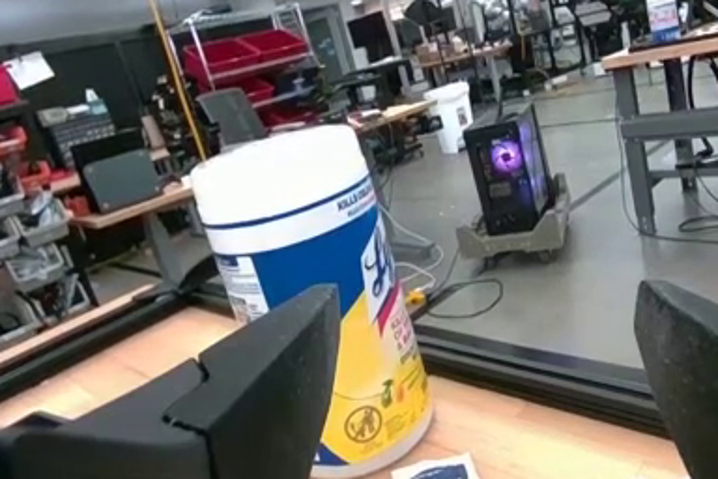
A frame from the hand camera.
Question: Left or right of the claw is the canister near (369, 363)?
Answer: left

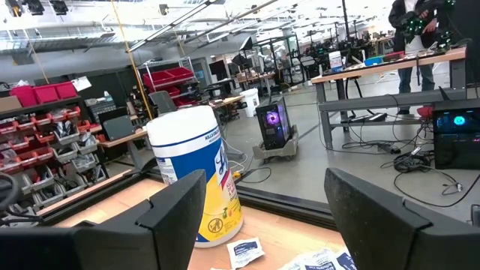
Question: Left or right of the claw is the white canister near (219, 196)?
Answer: left

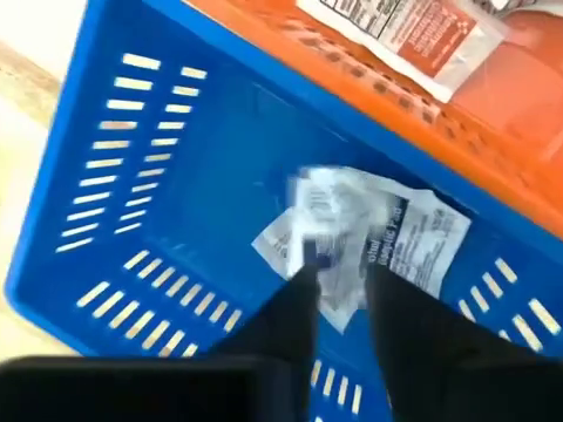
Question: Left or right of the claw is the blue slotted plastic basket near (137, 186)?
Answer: left

